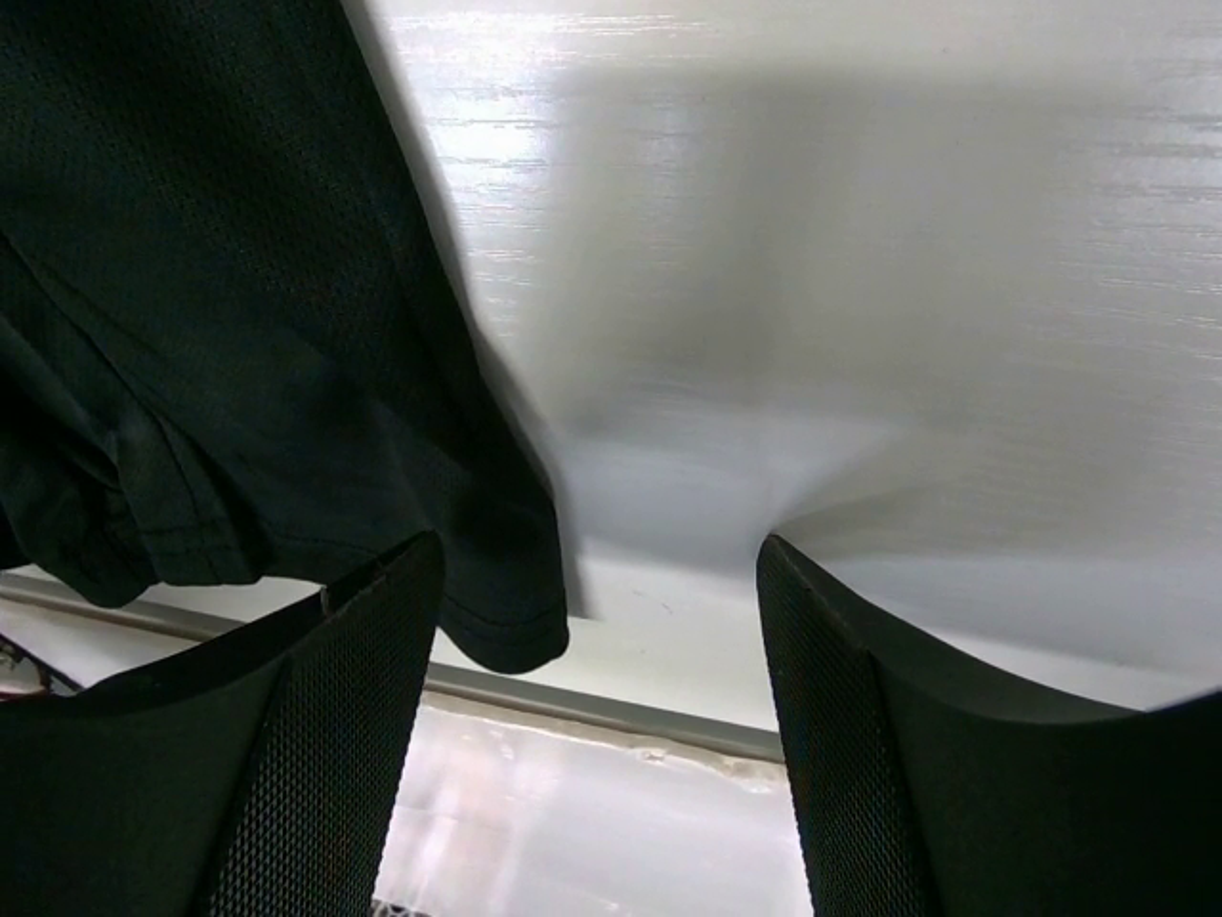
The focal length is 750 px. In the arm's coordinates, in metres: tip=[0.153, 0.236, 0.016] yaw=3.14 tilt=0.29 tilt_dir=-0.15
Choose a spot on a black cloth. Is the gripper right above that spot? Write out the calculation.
Black cloth: at (243, 392)
Where the gripper would land: (610, 520)
Error right in the picture ~ -0.076 m
Error up in the picture ~ 0.020 m
Picture right, in the arm's axes = (cos(yaw), sin(yaw)) = (cos(3.14), sin(3.14)) = (-1.000, 0.002)
Picture up, in the arm's axes = (-sin(yaw), cos(yaw)) = (-0.002, -1.000)
Move = error right * picture right + error up * picture up = -0.076 * (-1.000, 0.002) + 0.020 * (-0.002, -1.000) = (0.076, -0.020) m
New position = tip + move = (0.153, 0.236) + (0.076, -0.020) = (0.229, 0.216) m
Length of the move = sqrt(0.076**2 + (-0.020)**2) = 0.079 m
Lined up (within 0.02 m)? 0.079 >= 0.02, so no
